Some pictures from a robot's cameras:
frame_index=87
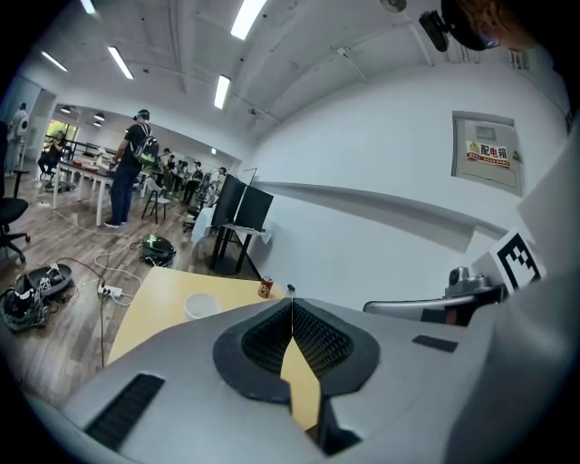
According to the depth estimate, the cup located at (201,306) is 0.326 metres from the camera.
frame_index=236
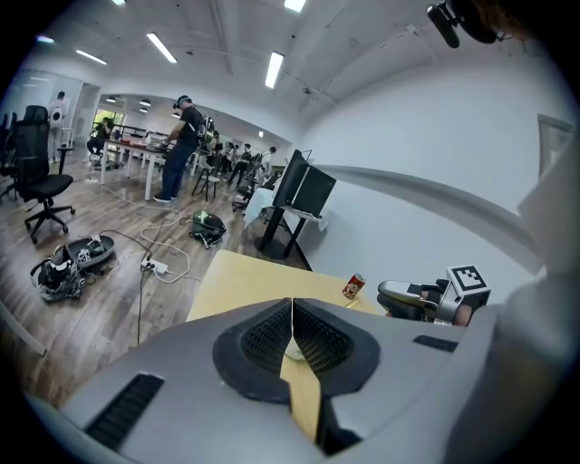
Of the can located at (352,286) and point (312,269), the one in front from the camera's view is the can located at (352,286).
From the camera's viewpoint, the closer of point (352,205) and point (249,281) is point (249,281).
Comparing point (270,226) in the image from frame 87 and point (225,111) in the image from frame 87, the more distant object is point (225,111) in the image from frame 87.
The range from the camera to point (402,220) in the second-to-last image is 0.765 metres.
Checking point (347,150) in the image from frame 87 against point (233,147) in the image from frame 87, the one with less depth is point (347,150) in the image from frame 87.
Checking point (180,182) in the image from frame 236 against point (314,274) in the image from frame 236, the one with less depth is point (314,274) in the image from frame 236.
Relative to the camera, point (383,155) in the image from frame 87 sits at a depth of 0.818 metres.
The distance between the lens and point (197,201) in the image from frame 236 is 2.256 metres.
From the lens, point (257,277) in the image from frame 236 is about 0.392 metres away.
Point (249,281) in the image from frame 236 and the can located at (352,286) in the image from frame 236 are 0.354 metres apart.
